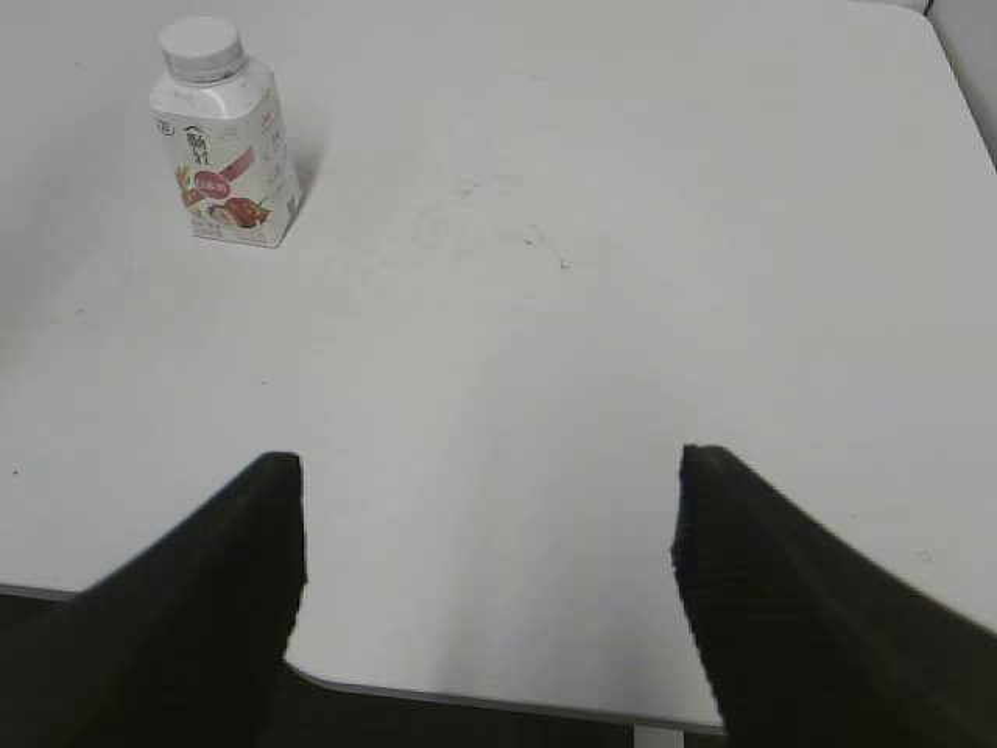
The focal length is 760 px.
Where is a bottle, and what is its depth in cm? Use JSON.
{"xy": [228, 147], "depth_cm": 40.9}
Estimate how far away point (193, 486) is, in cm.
37.0
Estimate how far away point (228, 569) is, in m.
0.089
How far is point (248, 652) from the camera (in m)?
0.097
